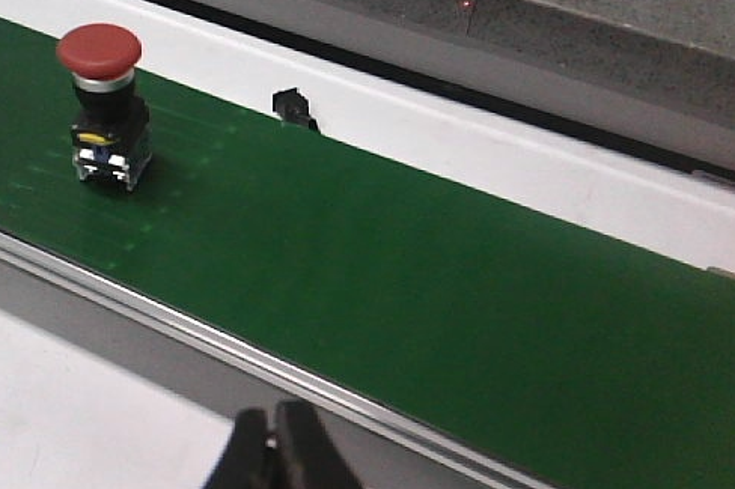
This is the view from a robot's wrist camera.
If a cover slid in from the right edge of the image, would the green conveyor belt at (582, 357) be hidden before or after the red button at (100, 51)?
Answer: Before.
If this photo were printed as a transparency, would the red button at (100, 51) appear on the right or left when viewed face-up?
Answer: Left.
Suppose you trimmed away the right half of the picture. Would most of the green conveyor belt at (582, 357) remain?
Answer: No.
